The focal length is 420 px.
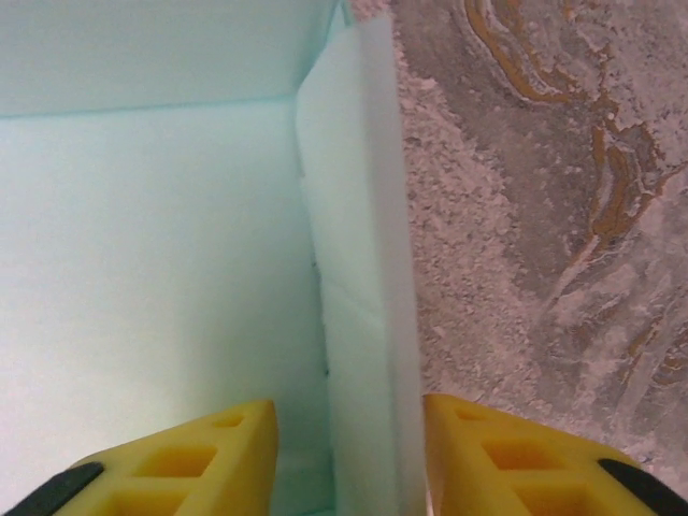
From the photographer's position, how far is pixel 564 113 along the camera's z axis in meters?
0.102

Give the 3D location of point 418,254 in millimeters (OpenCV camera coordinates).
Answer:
(17, -1, 100)

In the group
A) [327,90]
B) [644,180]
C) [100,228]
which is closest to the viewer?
[327,90]

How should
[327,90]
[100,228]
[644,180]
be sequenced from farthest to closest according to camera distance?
[644,180] → [100,228] → [327,90]

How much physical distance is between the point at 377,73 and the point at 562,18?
73mm

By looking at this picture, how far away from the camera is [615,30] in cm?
10.1

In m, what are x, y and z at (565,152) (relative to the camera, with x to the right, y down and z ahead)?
(0.055, -0.026, 0.103)

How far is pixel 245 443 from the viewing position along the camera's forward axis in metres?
0.072

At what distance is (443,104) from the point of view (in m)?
0.096

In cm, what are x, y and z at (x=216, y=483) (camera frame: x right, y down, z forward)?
(-1.8, 3.2, 5.9)

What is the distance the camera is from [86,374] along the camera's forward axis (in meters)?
0.090

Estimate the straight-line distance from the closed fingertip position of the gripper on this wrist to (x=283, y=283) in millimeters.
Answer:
33

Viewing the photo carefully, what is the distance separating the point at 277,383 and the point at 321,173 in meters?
0.050

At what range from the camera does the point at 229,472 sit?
0.206ft

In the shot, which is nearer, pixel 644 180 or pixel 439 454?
pixel 439 454

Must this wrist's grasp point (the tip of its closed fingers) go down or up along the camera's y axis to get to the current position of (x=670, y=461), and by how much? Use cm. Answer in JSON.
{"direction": "down", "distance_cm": 2.5}

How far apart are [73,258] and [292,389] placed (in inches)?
2.16

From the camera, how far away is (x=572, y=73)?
10.1 cm

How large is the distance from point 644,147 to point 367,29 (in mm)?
92

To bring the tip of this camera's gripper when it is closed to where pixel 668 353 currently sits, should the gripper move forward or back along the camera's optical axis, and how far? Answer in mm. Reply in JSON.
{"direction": "forward", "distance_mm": 24}

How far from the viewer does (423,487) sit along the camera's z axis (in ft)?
0.199

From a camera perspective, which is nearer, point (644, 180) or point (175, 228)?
point (175, 228)

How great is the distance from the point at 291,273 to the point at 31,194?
0.054m

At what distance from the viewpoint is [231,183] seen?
0.291 feet

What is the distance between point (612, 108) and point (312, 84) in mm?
78

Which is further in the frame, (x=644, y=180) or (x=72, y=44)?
(x=644, y=180)

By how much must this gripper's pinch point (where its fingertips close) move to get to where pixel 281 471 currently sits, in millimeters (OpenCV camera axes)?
(-16, 16, 6)
